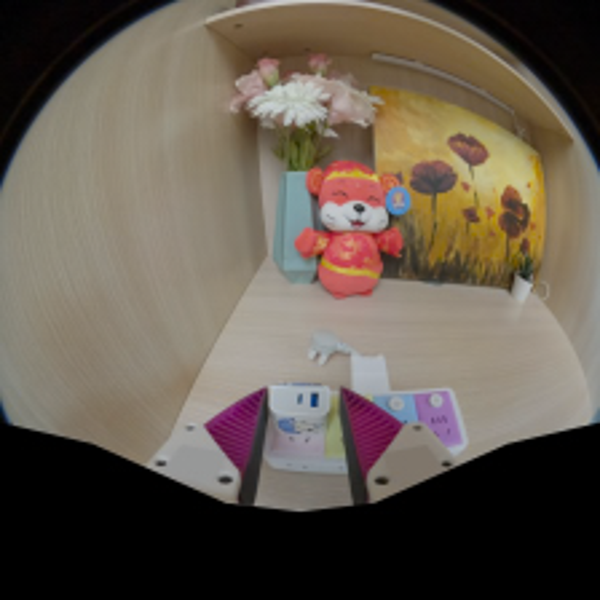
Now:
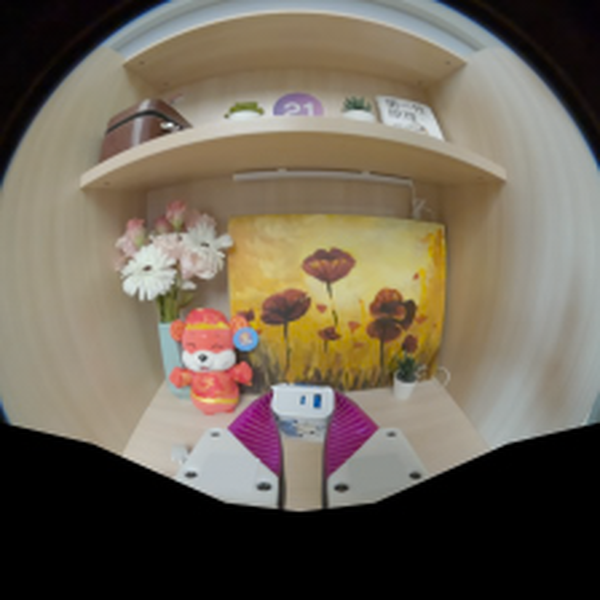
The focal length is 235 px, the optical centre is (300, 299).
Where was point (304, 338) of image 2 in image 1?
[450, 214]
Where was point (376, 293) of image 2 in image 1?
[504, 187]
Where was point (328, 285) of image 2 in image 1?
[470, 166]
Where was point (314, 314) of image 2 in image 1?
[459, 191]
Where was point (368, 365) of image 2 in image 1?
[497, 258]
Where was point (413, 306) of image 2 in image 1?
[528, 211]
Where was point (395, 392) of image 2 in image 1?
[514, 293]
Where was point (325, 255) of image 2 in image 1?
[465, 140]
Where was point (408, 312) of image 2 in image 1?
[525, 214]
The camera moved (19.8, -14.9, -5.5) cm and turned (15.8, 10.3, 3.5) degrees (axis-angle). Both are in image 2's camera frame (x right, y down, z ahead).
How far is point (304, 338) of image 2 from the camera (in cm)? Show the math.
In image 1: (450, 214)
Lens distortion: too large to triangulate
Estimated depth ≈ 48.8 cm
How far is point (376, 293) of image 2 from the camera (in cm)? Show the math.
In image 1: (504, 187)
Lens distortion: too large to triangulate
Estimated depth ≈ 48.0 cm
